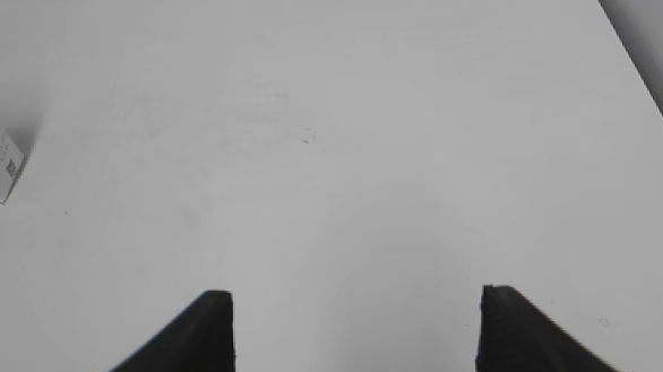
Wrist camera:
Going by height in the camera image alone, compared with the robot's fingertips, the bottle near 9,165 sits higher.
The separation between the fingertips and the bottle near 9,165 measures 17 inches.
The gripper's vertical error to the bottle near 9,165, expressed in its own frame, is 3 inches down.
